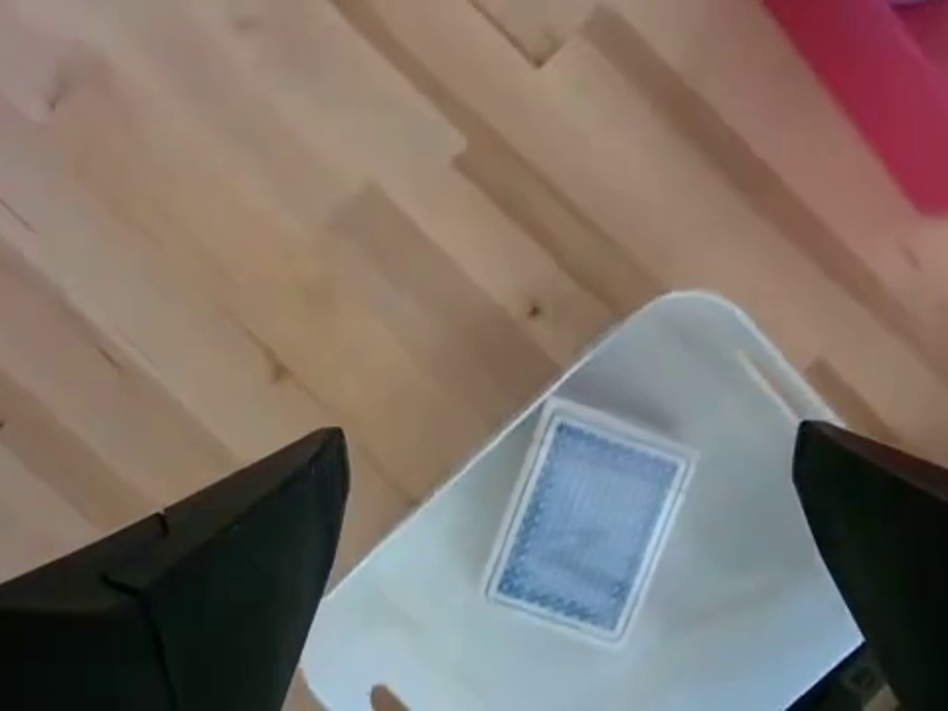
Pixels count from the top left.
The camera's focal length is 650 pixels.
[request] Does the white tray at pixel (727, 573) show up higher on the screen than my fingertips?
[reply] No.
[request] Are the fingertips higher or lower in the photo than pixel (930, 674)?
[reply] The fingertips are higher in the photo.
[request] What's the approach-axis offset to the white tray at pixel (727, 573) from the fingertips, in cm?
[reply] Around 13.3 centimetres to go.
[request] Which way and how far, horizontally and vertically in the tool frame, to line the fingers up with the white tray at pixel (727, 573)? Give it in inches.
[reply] Go 3.1 inches right and 5.3 inches down.
